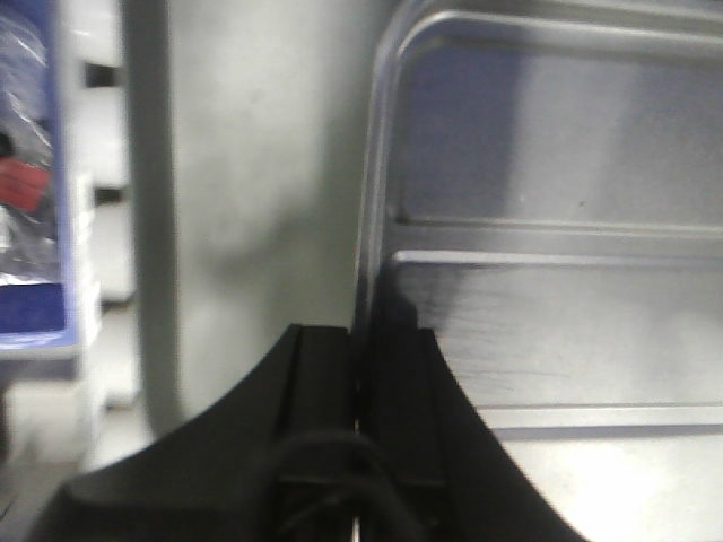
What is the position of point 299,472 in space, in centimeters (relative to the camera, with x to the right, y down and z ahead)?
(-0.6, 2.7, 6.6)

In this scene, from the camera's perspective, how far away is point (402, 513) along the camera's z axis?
6.2cm

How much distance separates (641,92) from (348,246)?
9.3cm

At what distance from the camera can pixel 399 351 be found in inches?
4.08

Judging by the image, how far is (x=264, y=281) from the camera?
0.185m

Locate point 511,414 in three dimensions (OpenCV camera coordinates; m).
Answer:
(0.043, 0.045, 0.146)

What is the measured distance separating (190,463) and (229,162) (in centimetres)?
12.9

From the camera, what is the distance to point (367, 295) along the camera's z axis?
0.403ft

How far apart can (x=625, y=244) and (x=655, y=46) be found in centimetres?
4.7

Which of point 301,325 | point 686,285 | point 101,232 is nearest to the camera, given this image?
point 301,325

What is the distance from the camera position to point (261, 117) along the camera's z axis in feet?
0.578

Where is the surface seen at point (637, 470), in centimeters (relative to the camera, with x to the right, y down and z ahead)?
(8.0, 6.2, 15.3)

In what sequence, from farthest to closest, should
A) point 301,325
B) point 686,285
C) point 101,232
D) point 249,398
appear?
point 101,232, point 686,285, point 301,325, point 249,398

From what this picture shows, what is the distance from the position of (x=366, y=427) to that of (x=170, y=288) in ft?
0.385

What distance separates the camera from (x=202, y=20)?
0.173m

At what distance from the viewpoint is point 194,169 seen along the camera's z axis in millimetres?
181

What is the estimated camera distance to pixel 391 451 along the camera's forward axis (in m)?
0.072

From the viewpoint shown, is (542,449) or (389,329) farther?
(542,449)

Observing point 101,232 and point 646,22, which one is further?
point 101,232

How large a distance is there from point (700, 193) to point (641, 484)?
0.082 m

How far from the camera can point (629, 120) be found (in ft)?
0.430

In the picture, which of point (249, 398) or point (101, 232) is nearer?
point (249, 398)

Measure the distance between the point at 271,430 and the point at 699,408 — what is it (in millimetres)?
134
